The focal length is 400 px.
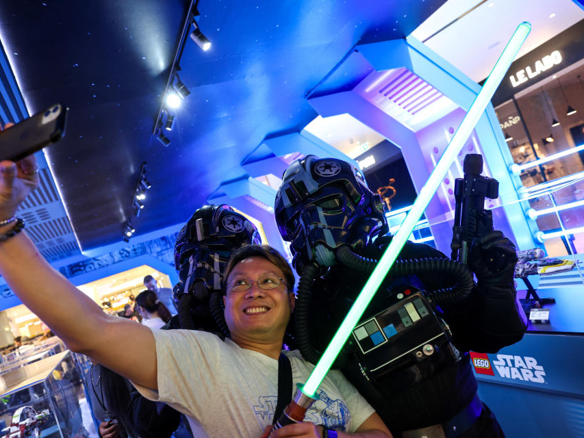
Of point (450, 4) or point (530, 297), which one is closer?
point (530, 297)

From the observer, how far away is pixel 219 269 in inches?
77.3

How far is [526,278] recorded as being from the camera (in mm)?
2096

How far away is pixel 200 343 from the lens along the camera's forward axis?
119 centimetres

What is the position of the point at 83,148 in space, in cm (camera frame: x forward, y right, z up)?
(463, -241, 81)

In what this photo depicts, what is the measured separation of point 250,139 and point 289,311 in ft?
17.9

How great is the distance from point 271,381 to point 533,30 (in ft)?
26.5

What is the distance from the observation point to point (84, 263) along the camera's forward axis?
40.6ft

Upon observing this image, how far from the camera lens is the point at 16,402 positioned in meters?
3.04

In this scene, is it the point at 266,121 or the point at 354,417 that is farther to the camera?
the point at 266,121

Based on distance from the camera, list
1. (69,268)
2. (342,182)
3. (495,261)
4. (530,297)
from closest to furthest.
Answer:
(495,261)
(342,182)
(530,297)
(69,268)

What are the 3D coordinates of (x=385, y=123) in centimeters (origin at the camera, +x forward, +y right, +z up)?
(573, 132, 135)

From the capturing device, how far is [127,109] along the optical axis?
13.3 ft

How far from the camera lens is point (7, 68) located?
2932 millimetres

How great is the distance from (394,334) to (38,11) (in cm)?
277

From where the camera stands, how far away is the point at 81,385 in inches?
247

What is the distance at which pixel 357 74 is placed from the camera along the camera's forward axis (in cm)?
527

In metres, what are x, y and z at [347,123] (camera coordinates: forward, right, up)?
(8.85, 1.21, 2.09)

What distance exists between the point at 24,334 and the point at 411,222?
19447 millimetres

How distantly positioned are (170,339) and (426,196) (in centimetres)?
79

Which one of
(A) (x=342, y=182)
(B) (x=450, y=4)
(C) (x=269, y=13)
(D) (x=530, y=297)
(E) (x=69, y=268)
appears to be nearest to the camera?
(A) (x=342, y=182)

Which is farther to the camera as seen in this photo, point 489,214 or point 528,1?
point 528,1

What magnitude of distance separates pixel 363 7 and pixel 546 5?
413 centimetres
